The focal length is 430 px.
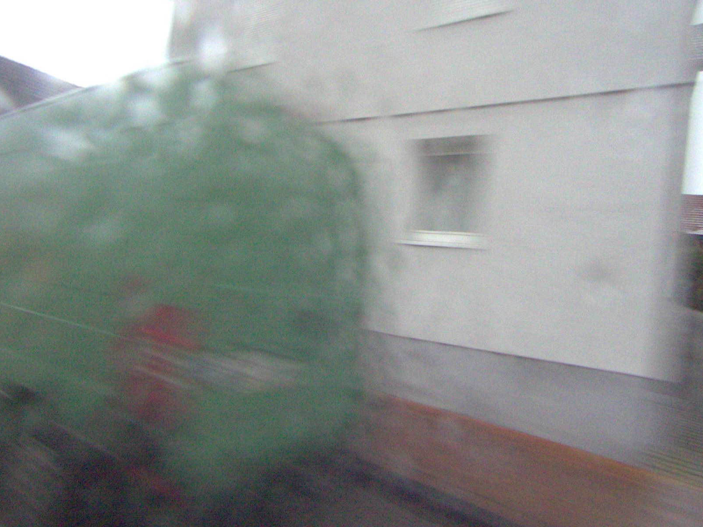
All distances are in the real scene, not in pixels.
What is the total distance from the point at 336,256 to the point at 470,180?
3.38 metres

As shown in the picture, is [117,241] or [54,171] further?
[54,171]

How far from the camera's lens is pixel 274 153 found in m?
2.29

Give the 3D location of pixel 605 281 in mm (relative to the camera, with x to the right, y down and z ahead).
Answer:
(2491, 169, 4340)

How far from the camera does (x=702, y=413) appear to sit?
5993mm

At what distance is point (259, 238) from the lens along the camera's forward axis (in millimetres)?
2131

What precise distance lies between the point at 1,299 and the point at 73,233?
0.79 metres

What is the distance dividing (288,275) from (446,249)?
3144 millimetres

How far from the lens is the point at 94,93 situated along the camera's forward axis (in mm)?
2395

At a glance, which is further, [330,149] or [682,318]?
[682,318]

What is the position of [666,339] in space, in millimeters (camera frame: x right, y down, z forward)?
(2876, 671, 4041)

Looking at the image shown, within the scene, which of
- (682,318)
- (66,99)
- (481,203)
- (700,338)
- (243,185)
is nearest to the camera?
(243,185)

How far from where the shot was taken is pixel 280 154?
91.7 inches

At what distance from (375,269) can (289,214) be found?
97cm

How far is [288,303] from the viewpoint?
2.28 metres

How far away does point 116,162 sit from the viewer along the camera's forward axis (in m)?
2.07

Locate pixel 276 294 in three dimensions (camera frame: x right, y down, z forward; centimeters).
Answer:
(-40, 16, 226)

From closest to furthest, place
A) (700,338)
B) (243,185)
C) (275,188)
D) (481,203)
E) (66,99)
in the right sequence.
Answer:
(243,185), (275,188), (66,99), (481,203), (700,338)

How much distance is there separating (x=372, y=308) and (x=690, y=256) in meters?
3.00

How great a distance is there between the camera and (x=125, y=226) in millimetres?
1877

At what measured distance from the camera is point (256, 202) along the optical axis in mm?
2170

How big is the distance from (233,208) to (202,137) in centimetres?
32

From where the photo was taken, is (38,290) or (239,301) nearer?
(239,301)
